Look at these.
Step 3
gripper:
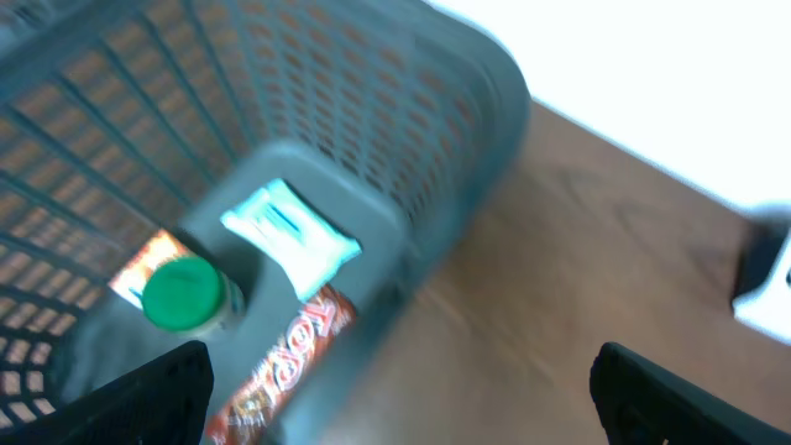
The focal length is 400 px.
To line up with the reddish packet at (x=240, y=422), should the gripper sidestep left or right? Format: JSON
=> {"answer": "left"}
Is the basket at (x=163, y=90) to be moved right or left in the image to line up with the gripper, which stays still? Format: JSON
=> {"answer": "right"}
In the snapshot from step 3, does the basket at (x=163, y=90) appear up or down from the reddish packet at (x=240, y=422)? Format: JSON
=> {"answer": "up"}
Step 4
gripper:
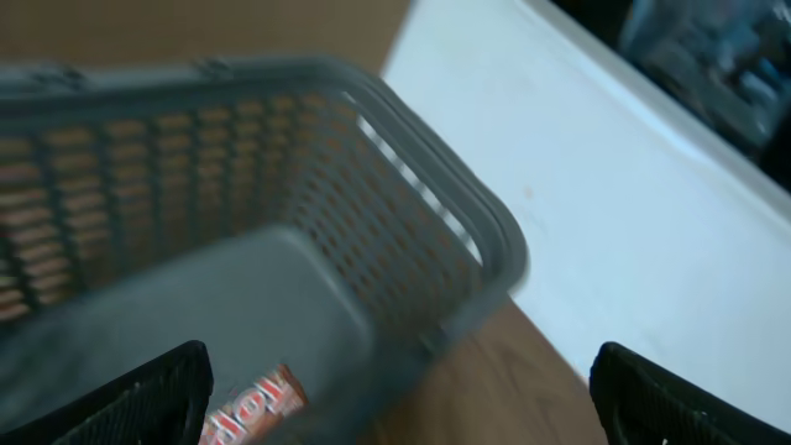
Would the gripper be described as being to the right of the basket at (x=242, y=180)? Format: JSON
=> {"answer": true}
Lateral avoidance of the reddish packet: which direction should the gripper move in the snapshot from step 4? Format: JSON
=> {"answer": "right"}
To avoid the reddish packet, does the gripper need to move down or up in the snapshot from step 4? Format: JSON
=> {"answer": "up"}
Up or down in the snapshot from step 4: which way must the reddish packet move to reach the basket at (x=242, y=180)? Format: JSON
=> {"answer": "up"}
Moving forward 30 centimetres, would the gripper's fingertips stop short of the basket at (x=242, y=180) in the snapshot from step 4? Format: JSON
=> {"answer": true}
